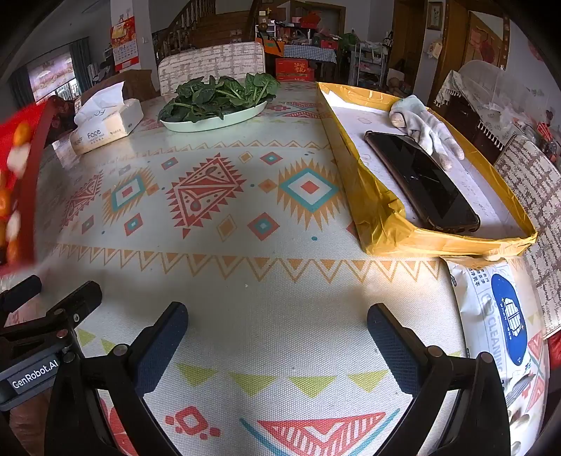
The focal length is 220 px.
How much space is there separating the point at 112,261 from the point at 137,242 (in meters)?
0.027

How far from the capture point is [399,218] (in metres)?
0.096

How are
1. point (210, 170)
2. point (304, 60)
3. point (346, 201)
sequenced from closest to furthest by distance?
point (346, 201), point (210, 170), point (304, 60)

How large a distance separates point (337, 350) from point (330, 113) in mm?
211

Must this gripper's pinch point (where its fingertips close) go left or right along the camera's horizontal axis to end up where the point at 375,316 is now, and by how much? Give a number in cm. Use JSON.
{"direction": "right", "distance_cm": 4.9}

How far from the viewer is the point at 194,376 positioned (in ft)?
0.298

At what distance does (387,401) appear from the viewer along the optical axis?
0.263 feet

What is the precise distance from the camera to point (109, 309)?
0.108 meters

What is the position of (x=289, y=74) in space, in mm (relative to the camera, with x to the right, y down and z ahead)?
(105, -1498, 1493)

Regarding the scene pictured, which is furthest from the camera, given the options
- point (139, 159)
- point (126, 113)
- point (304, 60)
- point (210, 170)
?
point (304, 60)

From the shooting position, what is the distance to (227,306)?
0.116 m

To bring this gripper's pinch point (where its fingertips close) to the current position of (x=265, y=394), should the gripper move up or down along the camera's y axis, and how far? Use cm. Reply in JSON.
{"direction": "down", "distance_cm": 3.9}

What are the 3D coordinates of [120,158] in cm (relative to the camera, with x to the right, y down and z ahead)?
(-22.0, -11.8, 22.6)

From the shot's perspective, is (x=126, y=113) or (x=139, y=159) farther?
(x=126, y=113)

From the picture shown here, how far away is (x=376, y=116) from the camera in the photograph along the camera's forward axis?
0.284 meters

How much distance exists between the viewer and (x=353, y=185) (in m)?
0.141

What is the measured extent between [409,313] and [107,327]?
0.641ft

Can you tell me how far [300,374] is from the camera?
93mm

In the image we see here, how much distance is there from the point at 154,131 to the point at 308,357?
0.359 metres

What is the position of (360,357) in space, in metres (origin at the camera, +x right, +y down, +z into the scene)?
(0.045, 0.061, 0.097)

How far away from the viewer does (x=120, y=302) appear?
0.112 m

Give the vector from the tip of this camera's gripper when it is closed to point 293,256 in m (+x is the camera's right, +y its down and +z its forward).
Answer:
(0.009, -0.028, 0.006)

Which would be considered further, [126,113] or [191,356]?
[126,113]

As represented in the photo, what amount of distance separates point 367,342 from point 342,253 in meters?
0.059

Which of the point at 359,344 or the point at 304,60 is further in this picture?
the point at 304,60

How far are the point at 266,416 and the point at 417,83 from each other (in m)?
3.166

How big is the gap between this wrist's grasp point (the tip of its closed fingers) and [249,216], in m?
0.065
